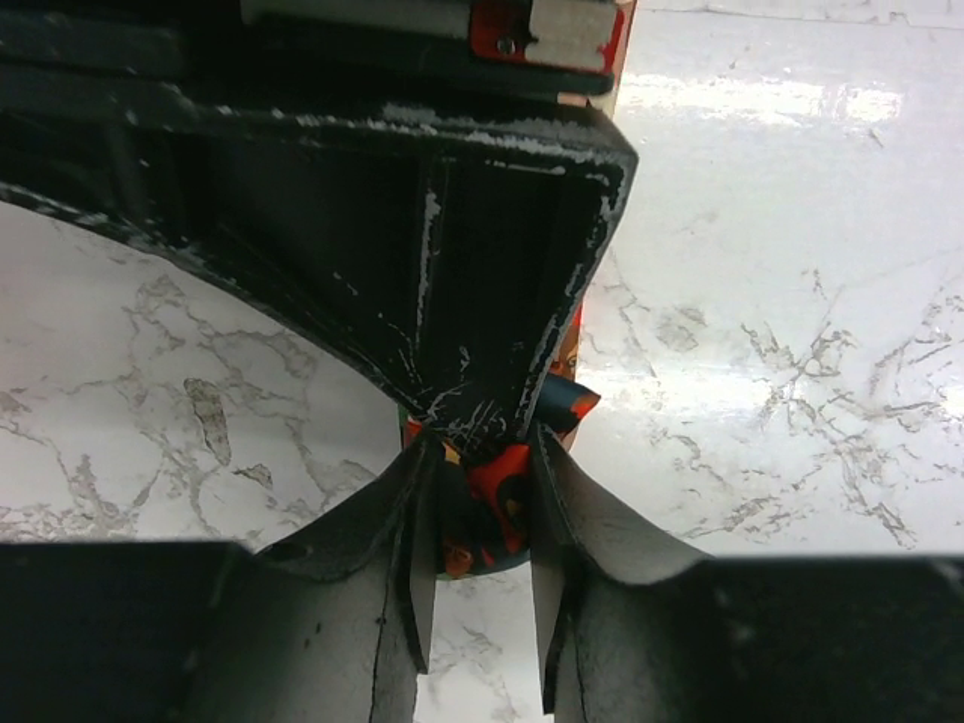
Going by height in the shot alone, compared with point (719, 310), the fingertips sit lower.
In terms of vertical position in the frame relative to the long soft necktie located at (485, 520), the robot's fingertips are further up.
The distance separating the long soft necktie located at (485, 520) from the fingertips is 2 centimetres.
